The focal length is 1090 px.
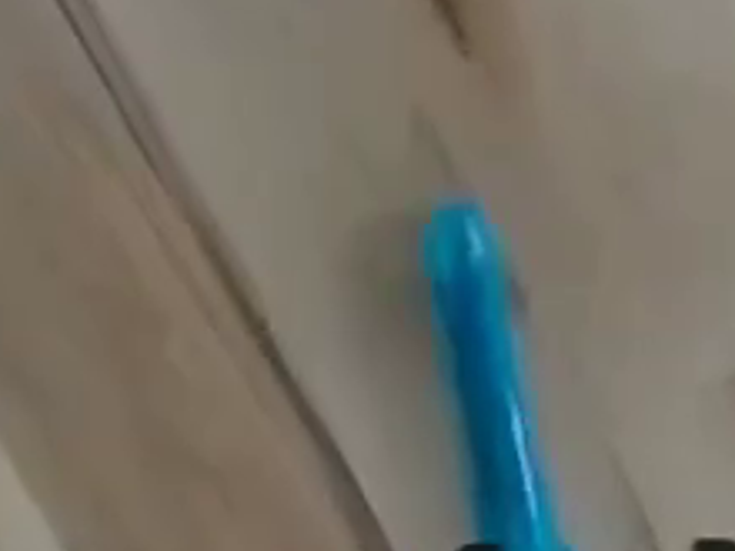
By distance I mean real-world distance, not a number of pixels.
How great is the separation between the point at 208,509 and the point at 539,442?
5.0 cm

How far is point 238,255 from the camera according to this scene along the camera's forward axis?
0.152 m

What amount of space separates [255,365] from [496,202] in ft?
0.135

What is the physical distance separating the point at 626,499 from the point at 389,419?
0.126 feet

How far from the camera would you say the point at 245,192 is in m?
0.150

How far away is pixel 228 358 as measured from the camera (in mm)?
156

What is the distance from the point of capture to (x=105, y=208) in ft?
0.495

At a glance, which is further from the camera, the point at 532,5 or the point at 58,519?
the point at 58,519

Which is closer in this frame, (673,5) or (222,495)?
(673,5)

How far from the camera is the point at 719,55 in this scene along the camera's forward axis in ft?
0.463

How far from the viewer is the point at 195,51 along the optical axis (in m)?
0.145

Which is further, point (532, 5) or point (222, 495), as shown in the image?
point (222, 495)

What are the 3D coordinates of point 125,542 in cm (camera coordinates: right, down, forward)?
(-3.6, 4.0, 16.5)

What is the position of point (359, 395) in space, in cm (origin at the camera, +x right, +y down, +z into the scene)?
(-0.1, 1.8, 15.7)

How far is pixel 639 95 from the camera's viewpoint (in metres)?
0.144

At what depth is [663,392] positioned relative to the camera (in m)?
0.155

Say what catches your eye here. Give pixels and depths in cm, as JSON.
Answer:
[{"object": "blue marker", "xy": [512, 479], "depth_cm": 15.2}]

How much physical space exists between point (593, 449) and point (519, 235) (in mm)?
35
